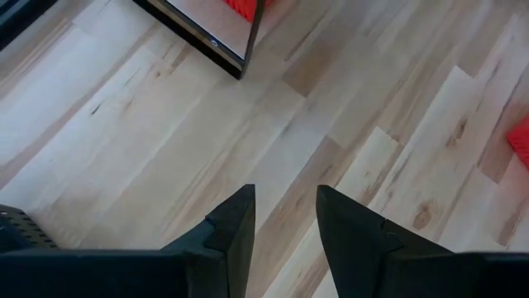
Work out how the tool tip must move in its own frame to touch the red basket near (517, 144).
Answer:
31.6 centimeters to the right, 5.4 centimeters down, 23.3 centimeters forward
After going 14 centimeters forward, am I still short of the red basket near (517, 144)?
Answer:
yep
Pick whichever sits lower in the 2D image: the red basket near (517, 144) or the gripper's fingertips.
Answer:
the gripper's fingertips
